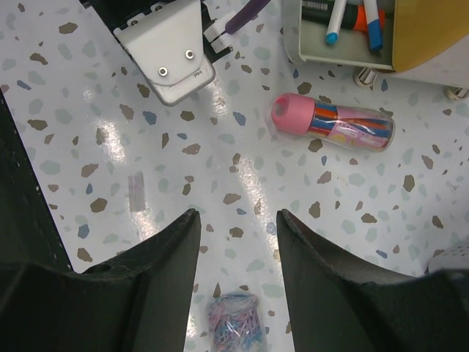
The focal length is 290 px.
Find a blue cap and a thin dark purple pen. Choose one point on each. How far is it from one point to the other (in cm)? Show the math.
Blue cap: pixel (375, 34), depth ~ 30.8 cm
Thin dark purple pen: pixel (239, 20), depth ~ 15.4 cm
Gap in the image plane ~ 16.3 cm
Depth gap = 30.8 - 15.4 = 15.4 cm
Total distance = sqrt(gap in the image plane**2 + depth gap**2) = sqrt(16.3**2 + 15.4**2) = 22.4 cm
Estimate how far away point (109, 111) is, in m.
0.324
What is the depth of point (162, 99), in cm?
18.5
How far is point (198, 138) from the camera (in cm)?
33.4
